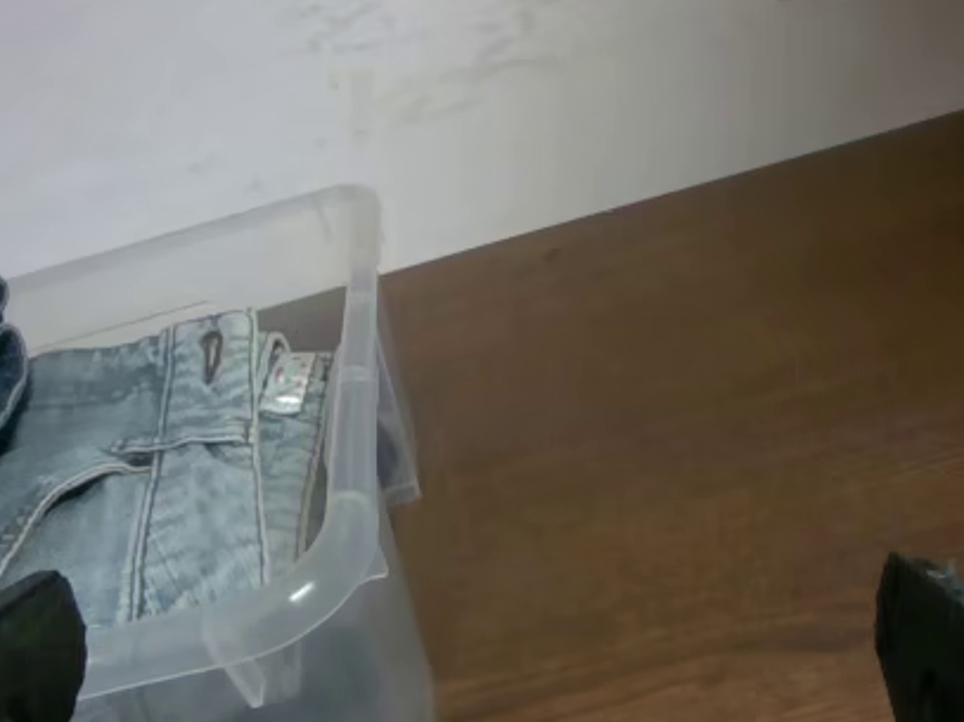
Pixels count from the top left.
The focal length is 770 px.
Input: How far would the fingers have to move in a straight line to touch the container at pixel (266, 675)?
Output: 10.2 centimeters.
